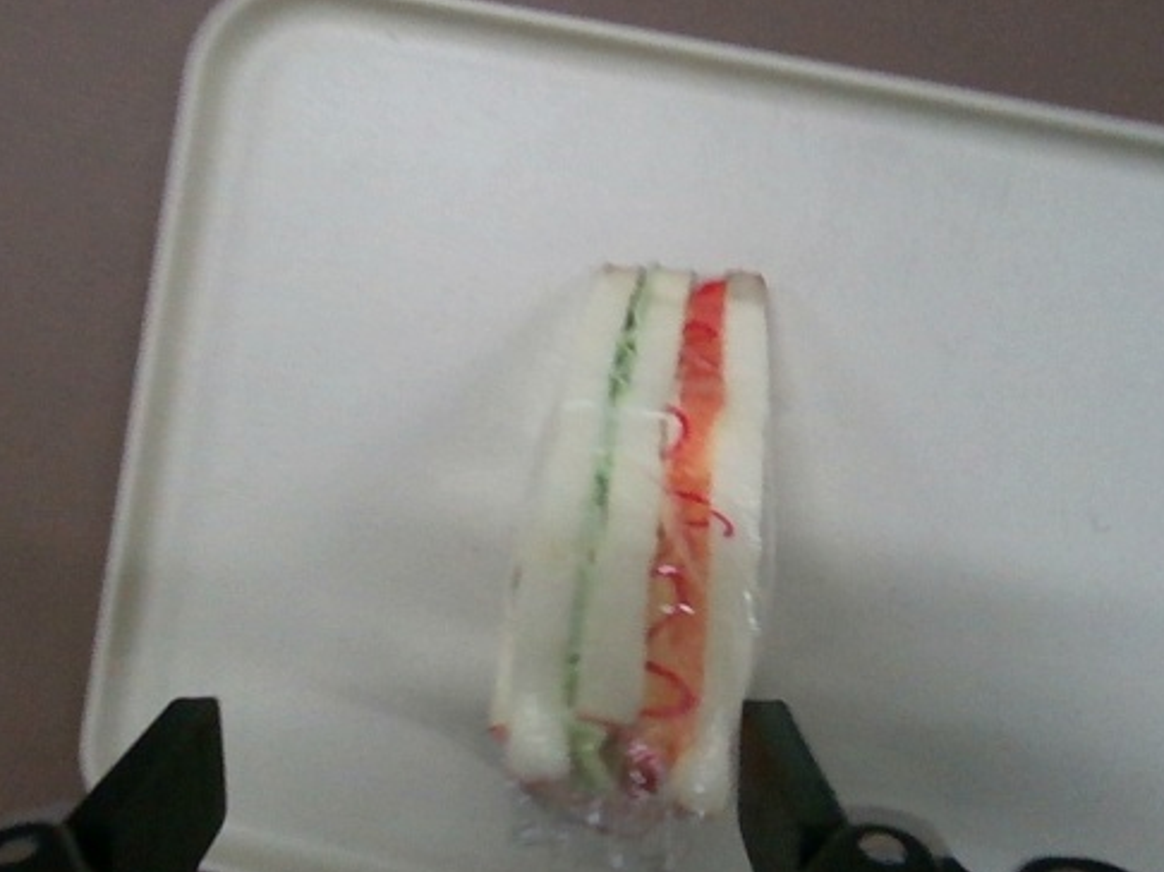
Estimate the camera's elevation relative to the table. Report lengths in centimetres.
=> 26.9
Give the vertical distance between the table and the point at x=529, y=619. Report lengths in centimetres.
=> 8.9
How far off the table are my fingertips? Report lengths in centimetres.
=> 11.1
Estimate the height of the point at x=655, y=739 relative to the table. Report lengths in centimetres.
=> 9.9
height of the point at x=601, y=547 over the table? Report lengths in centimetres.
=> 8.3
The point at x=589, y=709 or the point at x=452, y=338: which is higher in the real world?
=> point at x=589, y=709
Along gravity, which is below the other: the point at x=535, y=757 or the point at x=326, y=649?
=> point at x=326, y=649
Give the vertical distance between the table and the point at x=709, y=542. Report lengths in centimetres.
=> 7.7
